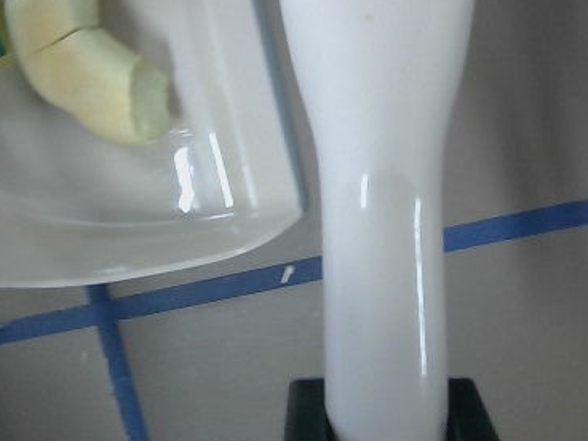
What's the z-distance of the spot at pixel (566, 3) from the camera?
About 262 mm.

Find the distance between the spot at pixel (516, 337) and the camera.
About 297 mm.

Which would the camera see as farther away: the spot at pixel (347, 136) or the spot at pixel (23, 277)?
The spot at pixel (23, 277).

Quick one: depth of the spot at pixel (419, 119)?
About 128 mm.

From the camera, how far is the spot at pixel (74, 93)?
About 277 mm.

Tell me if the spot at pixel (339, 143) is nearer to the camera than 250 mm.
Yes.

